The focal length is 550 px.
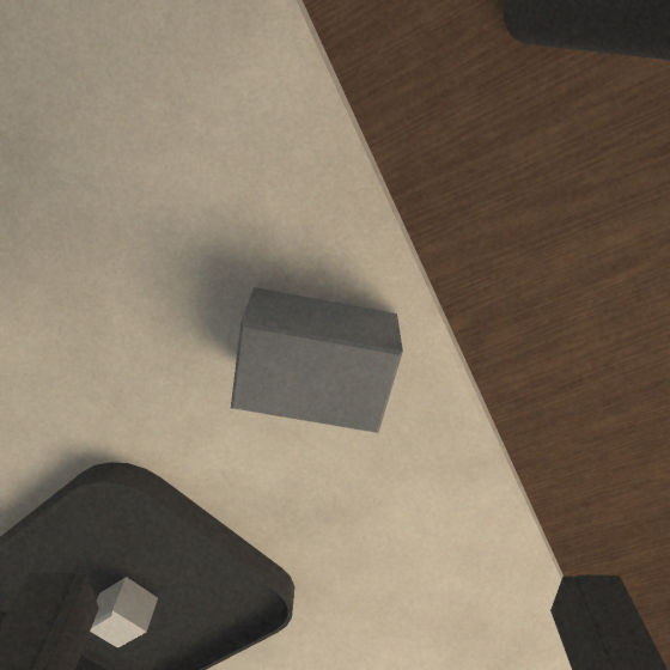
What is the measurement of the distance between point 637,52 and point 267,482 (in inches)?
18.22

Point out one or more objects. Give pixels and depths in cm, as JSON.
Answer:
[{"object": "tray", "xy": [157, 559], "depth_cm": 23.7}, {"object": "block", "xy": [316, 360], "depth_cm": 15.8}, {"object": "cube", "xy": [123, 611], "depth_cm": 23.1}]

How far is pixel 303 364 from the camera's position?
0.16 meters

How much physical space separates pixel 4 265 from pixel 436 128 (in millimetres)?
770

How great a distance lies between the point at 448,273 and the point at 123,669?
0.79 metres

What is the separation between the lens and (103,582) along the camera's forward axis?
24.5 cm

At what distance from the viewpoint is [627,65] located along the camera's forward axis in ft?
2.58

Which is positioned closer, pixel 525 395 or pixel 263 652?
pixel 263 652

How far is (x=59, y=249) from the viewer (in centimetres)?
17.0

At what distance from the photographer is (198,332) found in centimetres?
18.3

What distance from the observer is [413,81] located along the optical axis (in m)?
0.81

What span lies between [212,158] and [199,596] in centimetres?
19.5

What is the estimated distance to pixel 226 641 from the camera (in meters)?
0.26

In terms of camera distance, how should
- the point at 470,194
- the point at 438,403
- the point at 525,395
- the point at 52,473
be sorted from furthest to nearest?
the point at 525,395
the point at 470,194
the point at 52,473
the point at 438,403

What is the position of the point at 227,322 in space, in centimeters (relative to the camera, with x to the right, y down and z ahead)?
(-3.6, -0.4, 18.1)

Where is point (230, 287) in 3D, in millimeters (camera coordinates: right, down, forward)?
(-34, -15, 175)

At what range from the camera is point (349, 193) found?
15.9 cm

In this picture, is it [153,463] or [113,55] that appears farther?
[153,463]
